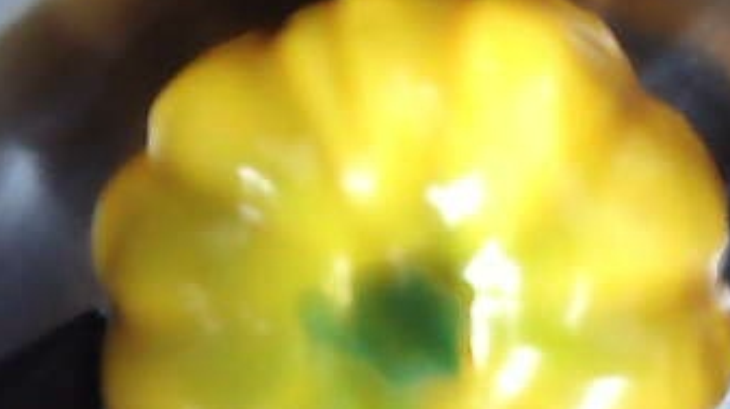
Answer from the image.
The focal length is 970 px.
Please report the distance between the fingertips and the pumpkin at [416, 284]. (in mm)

Something like 30 mm.

